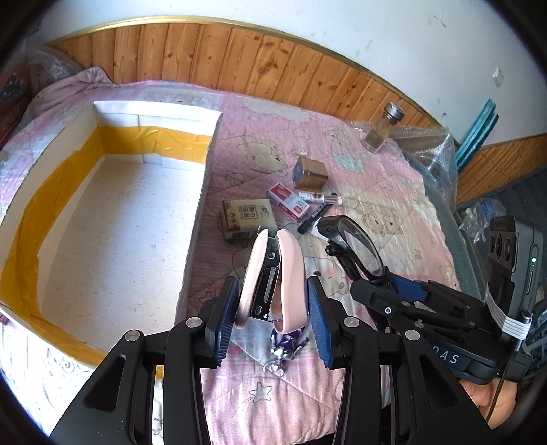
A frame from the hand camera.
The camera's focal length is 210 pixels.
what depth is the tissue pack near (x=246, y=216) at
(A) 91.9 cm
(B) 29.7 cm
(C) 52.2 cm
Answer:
B
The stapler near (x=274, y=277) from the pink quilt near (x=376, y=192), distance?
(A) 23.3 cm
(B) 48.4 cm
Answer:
B
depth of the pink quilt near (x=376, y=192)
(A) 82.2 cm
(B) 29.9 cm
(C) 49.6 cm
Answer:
C
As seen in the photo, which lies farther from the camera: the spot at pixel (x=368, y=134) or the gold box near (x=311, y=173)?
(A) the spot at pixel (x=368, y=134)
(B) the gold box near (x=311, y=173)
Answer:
A
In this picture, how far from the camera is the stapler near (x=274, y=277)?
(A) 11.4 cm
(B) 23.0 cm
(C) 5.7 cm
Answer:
A
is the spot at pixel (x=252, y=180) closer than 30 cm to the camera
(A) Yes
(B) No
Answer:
B
